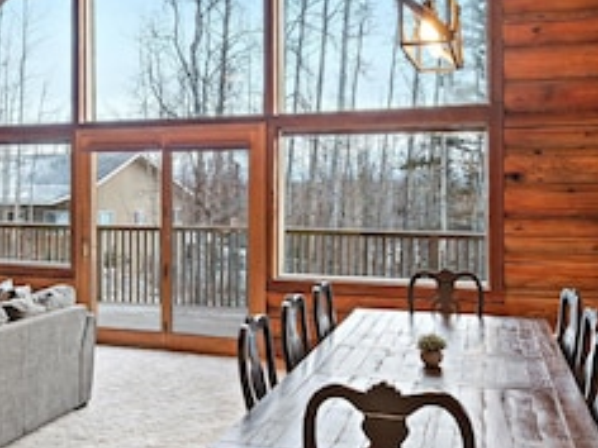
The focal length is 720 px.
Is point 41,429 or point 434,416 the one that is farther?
point 41,429

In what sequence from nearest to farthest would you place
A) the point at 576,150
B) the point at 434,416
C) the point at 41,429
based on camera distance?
the point at 434,416 < the point at 41,429 < the point at 576,150

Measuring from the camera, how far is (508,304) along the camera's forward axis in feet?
19.2

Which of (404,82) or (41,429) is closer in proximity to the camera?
(41,429)

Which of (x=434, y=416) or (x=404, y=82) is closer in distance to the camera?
(x=434, y=416)

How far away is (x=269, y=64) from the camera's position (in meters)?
6.26

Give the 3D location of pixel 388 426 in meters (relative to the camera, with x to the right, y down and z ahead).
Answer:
(0.20, 0.49, 1.86)

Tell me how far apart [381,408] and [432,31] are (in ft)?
6.06

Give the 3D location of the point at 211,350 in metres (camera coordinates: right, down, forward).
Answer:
(-0.80, 1.10, 6.39)

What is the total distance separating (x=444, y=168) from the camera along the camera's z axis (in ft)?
19.9

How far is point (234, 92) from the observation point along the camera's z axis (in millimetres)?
6446

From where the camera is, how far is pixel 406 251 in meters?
6.18

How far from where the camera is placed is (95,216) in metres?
6.84

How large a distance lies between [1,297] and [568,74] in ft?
14.3

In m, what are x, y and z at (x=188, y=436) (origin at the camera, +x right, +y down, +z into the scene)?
(-0.67, 1.24, 4.29)

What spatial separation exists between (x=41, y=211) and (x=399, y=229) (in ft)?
11.7

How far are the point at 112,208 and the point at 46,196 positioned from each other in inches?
29.9

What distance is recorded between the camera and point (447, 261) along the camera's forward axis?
19.9ft

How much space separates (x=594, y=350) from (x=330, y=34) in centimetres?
411

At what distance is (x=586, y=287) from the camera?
5.76m

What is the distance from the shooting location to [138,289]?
6.99m

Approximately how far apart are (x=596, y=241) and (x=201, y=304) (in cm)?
325

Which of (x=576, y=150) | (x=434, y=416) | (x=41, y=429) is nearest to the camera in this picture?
(x=434, y=416)
